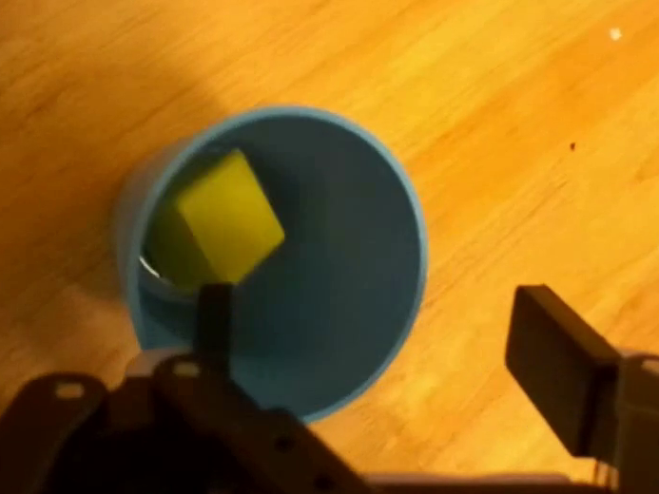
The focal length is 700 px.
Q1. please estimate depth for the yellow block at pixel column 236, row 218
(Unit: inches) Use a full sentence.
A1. The distance from the camera to the yellow block at pixel column 236, row 218 is 7.9 in.

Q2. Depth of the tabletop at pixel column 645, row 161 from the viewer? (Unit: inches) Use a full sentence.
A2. In this image, the depth of the tabletop at pixel column 645, row 161 is roughly 12.3 in.

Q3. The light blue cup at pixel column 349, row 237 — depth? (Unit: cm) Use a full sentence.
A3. Relative to the camera, the light blue cup at pixel column 349, row 237 sits at a depth of 20.2 cm.

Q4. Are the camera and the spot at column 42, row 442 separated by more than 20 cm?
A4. No.

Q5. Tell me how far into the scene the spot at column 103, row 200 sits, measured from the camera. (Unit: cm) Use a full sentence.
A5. Along the camera's viewing axis, the spot at column 103, row 200 is 20.8 cm out.

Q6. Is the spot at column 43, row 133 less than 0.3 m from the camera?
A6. Yes.

